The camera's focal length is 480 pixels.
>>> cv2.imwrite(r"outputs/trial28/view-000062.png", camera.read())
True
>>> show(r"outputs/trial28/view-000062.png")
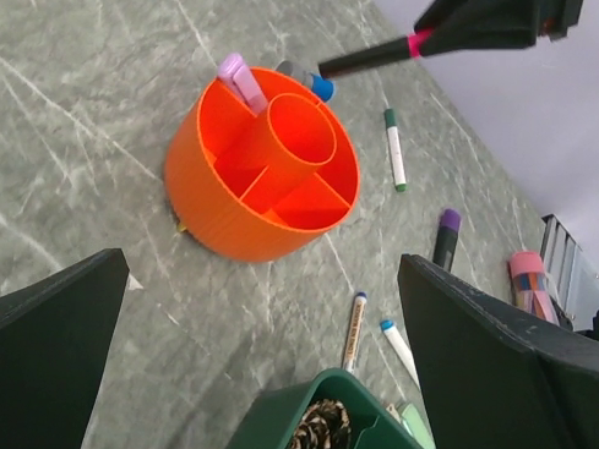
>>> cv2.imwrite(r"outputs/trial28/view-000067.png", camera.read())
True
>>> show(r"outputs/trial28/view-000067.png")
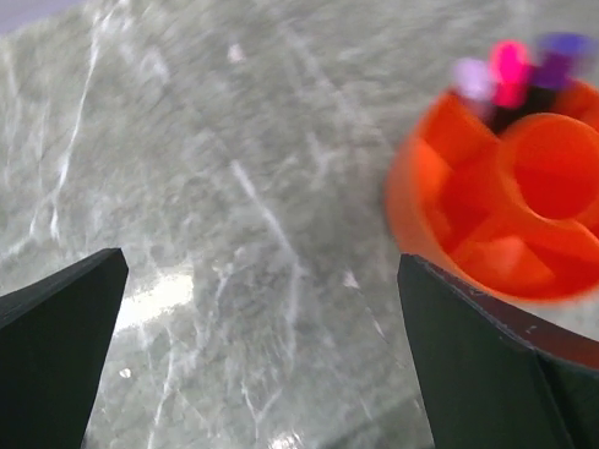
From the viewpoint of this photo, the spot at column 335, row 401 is 358 mm away.
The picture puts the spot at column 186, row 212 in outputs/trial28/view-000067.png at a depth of 357 mm.
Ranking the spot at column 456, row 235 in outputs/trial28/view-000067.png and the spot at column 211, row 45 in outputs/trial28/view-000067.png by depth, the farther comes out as the spot at column 211, row 45 in outputs/trial28/view-000067.png.
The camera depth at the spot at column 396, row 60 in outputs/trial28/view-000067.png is 387 mm.
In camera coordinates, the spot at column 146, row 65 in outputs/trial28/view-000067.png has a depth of 363 mm.
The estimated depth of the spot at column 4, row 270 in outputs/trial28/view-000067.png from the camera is 338 mm.
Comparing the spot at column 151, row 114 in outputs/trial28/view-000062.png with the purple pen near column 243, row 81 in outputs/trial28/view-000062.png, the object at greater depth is the spot at column 151, row 114 in outputs/trial28/view-000062.png.
